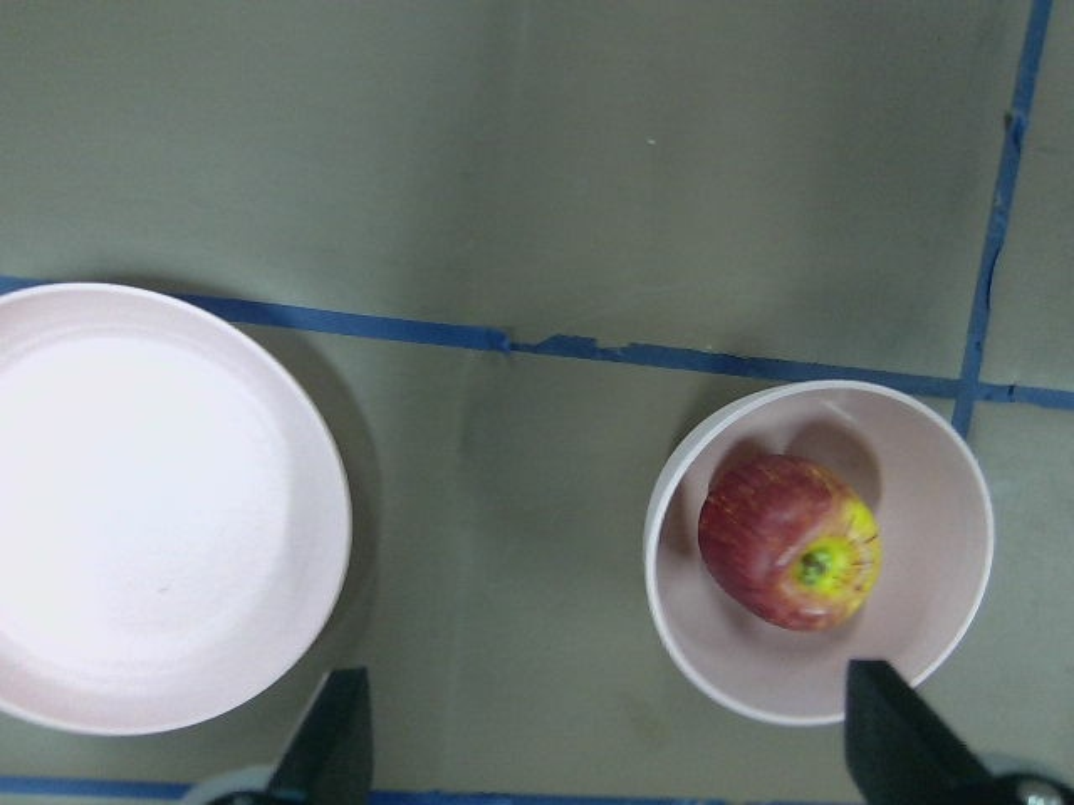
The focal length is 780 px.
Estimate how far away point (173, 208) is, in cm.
33.3
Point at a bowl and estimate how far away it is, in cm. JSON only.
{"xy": [885, 443], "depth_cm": 35.4}
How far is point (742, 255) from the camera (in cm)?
36.2
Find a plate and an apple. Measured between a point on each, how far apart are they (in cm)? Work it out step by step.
Plate: at (177, 502), depth ~ 35.1 cm
Apple: at (789, 537), depth ~ 32.8 cm
Gap across the image ~ 27.0 cm
Depth gap = 35.1 - 32.8 = 2.3 cm
Total distance = sqrt(gap across the image**2 + depth gap**2) = sqrt(27.0**2 + 2.3**2) = 27.1 cm
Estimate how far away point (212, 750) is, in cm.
37.7
